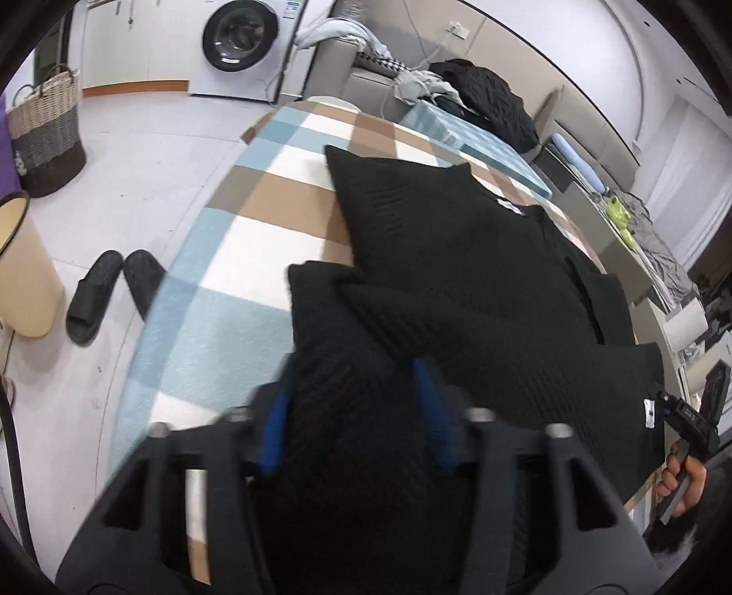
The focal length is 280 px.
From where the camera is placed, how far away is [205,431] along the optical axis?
6.3 centimetres

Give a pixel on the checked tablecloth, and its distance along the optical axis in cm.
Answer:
(219, 292), 14.3 cm

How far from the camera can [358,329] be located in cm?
13.6

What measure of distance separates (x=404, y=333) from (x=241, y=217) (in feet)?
0.444

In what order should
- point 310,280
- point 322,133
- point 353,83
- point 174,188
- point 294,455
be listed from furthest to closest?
point 353,83 → point 174,188 → point 322,133 → point 310,280 → point 294,455

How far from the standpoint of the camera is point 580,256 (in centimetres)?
35.7

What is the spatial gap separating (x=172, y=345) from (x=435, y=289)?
15.8cm

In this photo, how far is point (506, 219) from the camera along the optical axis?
0.293m

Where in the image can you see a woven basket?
[46, 137]

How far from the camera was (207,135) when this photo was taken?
1.155m

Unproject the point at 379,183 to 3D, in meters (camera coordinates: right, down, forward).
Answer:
(0.021, -0.091, 0.231)

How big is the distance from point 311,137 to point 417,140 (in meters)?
0.197

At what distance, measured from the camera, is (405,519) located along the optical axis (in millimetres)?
87

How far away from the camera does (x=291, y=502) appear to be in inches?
3.23

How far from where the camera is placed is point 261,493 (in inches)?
3.15

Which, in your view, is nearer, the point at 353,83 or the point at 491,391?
the point at 491,391

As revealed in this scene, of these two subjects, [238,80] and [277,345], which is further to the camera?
[238,80]

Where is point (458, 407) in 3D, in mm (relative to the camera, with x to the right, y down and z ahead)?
(32, 37, 76)

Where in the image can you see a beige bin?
(23, 274)

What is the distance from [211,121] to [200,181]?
675mm

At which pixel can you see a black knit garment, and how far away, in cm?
(479,283), 19.8 cm
